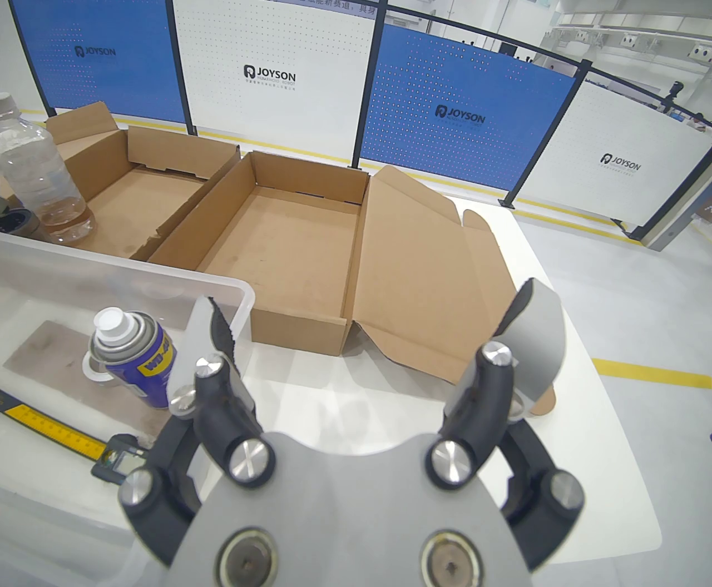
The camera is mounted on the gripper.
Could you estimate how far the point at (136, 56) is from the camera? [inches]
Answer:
75.0 inches.
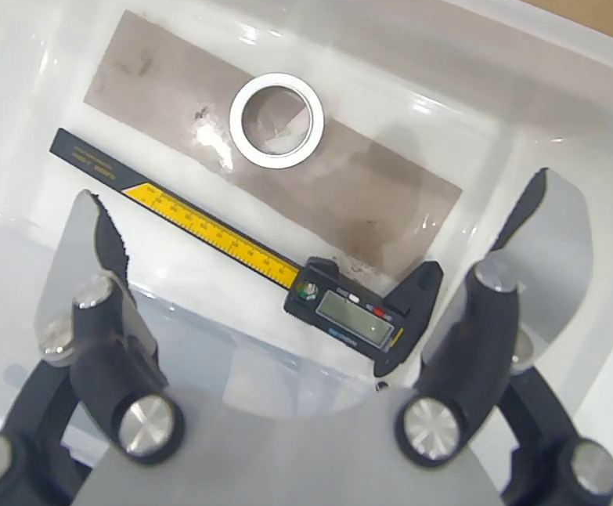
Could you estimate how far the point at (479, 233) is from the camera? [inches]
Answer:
8.2 inches.
